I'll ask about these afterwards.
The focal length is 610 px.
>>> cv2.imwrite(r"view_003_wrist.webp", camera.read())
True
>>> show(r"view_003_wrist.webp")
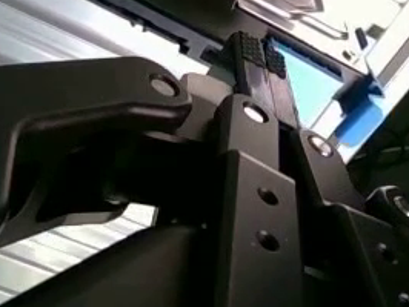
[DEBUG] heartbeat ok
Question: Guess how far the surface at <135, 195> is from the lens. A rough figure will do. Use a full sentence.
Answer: The depth of the surface at <135, 195> is 0.12 metres.

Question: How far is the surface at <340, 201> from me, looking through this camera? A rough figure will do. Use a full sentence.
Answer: By my estimate, the surface at <340, 201> is 0.11 metres from the camera.

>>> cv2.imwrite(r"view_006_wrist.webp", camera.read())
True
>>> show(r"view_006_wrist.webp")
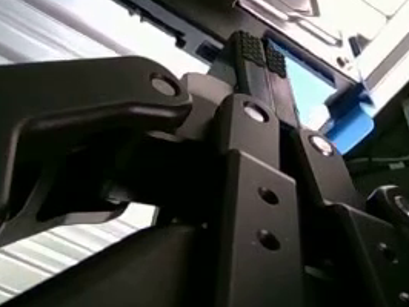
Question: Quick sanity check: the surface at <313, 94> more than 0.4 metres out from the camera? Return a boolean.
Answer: False

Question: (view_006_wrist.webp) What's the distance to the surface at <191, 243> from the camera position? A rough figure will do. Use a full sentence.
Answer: Relative to the camera, the surface at <191, 243> sits at a depth of 0.09 metres.

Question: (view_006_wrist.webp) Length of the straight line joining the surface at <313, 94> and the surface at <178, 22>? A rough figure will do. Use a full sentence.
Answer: The distance from the surface at <313, 94> to the surface at <178, 22> is 0.04 metres.

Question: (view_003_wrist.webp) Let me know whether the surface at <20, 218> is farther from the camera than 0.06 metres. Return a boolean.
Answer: True

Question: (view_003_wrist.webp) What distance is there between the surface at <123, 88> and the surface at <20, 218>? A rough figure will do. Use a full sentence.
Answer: The surface at <123, 88> and the surface at <20, 218> sit about 0.03 metres from each other.

